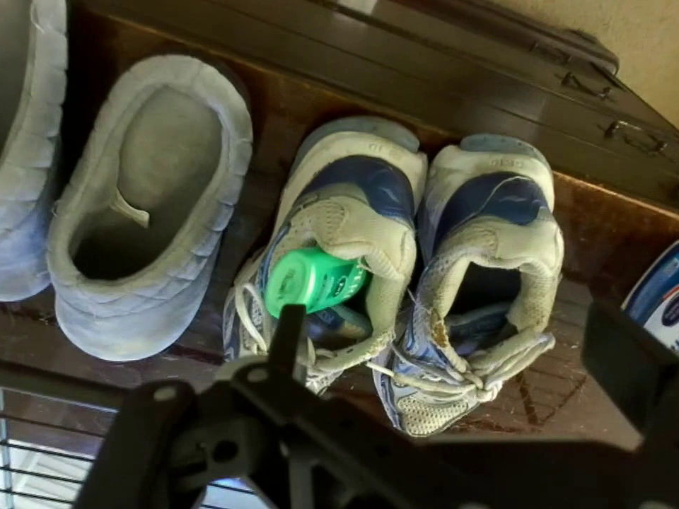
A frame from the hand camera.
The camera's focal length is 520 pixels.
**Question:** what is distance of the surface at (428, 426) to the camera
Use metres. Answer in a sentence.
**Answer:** In this image, the depth of the surface at (428, 426) is roughly 0.389 metres.

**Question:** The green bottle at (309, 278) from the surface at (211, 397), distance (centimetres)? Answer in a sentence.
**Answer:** The Euclidean distance from the green bottle at (309, 278) to the surface at (211, 397) measures 14.9 centimetres.

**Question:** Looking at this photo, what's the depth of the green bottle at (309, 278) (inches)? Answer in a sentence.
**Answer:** The range from the camera to the green bottle at (309, 278) is 10.3 inches.

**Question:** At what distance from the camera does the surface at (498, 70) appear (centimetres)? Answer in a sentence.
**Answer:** The camera sees the surface at (498, 70) at a depth of 60.0 centimetres.

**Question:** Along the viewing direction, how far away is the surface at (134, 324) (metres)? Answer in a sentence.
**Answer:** The distance between the lens and the surface at (134, 324) is 0.363 metres.

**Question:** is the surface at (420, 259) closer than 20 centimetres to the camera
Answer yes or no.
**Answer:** no

